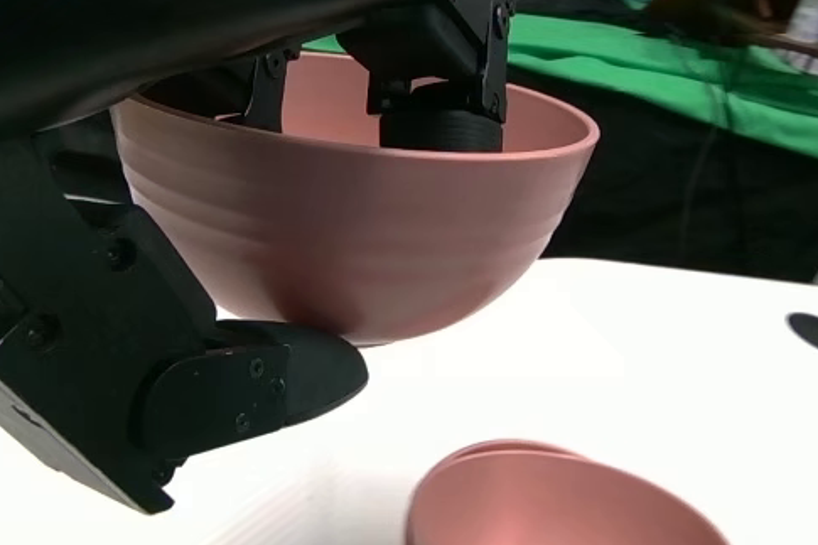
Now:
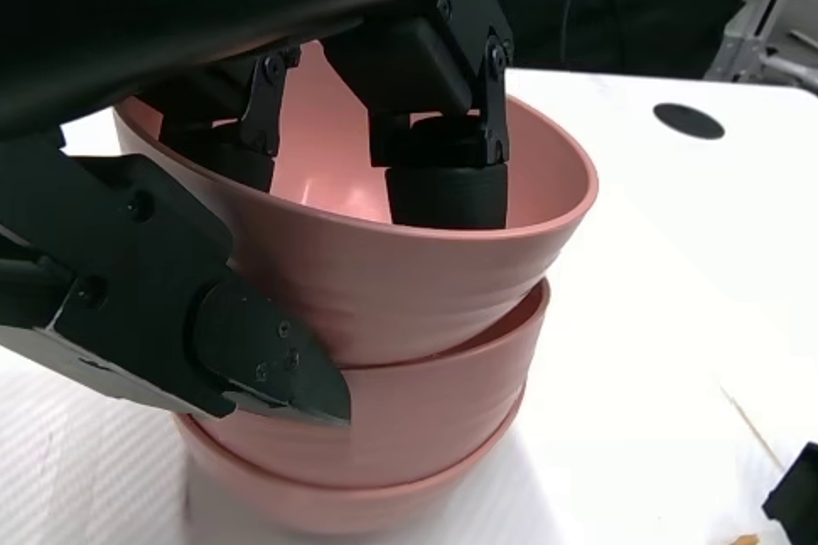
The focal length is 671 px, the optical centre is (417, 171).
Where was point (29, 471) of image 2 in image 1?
out of view
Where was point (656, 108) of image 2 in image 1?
[787, 317]
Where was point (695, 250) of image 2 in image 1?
out of view
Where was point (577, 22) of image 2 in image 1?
[699, 202]
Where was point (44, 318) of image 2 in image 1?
on the gripper
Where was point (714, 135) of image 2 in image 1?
out of view
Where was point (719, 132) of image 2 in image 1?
out of view
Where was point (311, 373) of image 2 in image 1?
on the gripper
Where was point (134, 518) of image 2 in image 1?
out of view
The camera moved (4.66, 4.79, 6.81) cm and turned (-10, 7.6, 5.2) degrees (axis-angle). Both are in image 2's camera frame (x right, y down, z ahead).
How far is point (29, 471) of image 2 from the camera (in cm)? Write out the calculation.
In image 1: out of view, so can't triangulate
Depth by eye ≈ 21.1 cm
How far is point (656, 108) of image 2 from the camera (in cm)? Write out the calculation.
In image 1: (787, 317)
Lens distortion: small
Without the rotation = (787, 317) rotated by (10, -7.6, -5.2) degrees = (678, 165)
Shift in y = 165 - 108 = 57 px
Pixels from centre = 165 - 171 = -6 px
Depth = (focal length · move down - pixels from centre · move ahead) / shift = (671 · 4.79 - (-6) · 6.81) / 57 = (3214.09 - (-40.86)) / 57 = 3254.95 / 57 = 57.1 cm
